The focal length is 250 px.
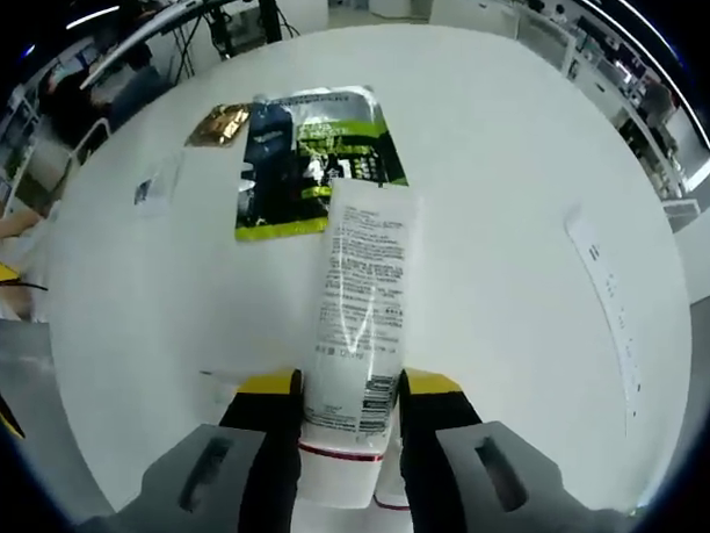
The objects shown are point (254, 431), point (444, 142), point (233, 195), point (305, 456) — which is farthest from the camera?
point (444, 142)

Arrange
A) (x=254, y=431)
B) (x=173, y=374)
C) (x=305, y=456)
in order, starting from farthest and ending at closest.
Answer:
1. (x=173, y=374)
2. (x=305, y=456)
3. (x=254, y=431)

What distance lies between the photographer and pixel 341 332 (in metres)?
0.111

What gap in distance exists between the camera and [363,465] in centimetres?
8.6

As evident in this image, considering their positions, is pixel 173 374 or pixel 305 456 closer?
pixel 305 456

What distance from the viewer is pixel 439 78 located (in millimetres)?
217

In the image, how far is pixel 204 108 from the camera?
19.6 cm

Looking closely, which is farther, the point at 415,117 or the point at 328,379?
the point at 415,117

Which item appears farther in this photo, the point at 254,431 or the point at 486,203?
the point at 486,203

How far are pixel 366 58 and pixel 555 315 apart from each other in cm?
33.7

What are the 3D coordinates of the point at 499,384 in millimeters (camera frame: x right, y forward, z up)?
(90, 122, -74)

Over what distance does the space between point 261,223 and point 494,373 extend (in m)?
0.176

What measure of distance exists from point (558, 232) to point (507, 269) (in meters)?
0.078

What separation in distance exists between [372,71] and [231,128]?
167mm

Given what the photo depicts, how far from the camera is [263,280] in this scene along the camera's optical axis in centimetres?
13.9

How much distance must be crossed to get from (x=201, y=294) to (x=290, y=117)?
15.9 centimetres

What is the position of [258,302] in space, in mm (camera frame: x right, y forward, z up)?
(-56, 135, -21)

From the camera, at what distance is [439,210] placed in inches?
6.16

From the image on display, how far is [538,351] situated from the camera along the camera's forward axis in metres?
0.127

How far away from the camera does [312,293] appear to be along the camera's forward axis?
138 millimetres

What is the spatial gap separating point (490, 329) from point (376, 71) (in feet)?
0.914

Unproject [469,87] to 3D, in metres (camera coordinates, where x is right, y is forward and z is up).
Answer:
(0.139, 0.215, 0.215)

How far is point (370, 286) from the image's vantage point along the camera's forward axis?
121 mm
